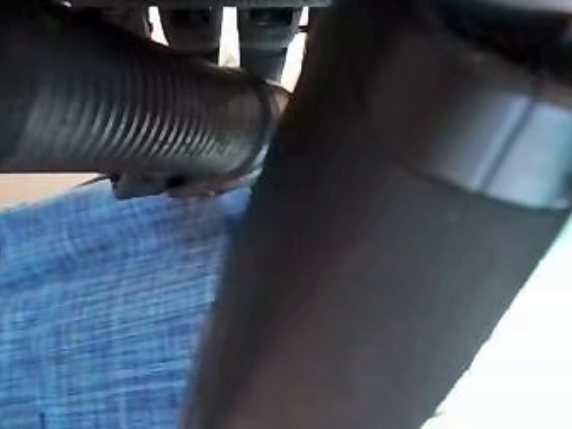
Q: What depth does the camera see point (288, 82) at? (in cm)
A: ~13 centimeters
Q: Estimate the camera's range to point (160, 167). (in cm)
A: ~9 centimeters
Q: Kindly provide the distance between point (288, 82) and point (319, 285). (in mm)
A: ~73 millimeters
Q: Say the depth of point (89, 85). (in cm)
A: ~7 centimeters
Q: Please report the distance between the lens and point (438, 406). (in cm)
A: ~8 centimeters
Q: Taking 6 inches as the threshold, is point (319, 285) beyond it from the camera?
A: no
